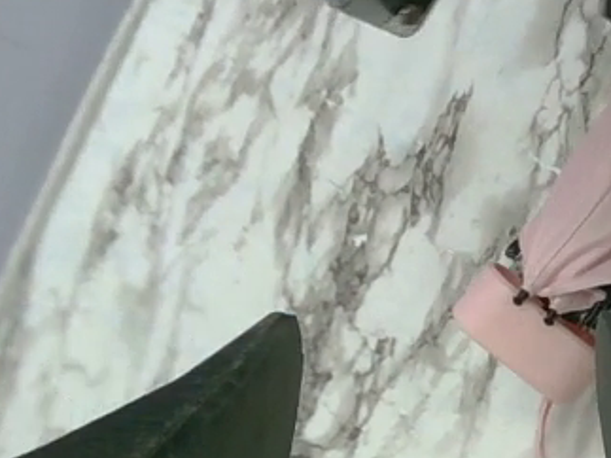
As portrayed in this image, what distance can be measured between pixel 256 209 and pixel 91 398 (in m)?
0.173

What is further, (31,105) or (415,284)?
(31,105)

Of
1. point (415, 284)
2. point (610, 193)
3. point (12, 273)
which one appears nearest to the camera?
point (610, 193)

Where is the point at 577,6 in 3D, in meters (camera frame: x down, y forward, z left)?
(-0.099, 0.348, -0.120)

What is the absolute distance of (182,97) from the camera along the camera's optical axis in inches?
22.38

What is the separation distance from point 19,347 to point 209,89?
24.0cm

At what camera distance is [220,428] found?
0.341 ft

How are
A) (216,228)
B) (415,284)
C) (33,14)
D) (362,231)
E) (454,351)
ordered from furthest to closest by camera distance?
(33,14) → (216,228) → (362,231) → (415,284) → (454,351)

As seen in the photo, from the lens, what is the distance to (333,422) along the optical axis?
0.395 m

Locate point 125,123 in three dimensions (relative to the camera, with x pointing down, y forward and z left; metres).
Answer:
(-0.073, 0.612, 0.121)

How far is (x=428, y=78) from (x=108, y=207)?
278 millimetres

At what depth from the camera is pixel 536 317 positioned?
26.7 centimetres

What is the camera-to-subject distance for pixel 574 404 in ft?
0.996

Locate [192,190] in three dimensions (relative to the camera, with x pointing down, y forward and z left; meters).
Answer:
(-0.024, 0.530, 0.066)

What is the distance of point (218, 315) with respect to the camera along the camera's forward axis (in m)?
0.479

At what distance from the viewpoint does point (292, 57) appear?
19.35 inches

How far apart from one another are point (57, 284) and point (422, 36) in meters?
0.337

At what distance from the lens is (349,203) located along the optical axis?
16.69 inches

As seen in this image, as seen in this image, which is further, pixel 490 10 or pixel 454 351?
pixel 490 10

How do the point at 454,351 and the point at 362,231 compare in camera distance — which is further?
the point at 362,231

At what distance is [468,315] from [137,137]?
36.9 cm

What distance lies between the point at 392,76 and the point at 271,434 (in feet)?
1.052

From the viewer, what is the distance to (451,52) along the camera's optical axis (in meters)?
0.399
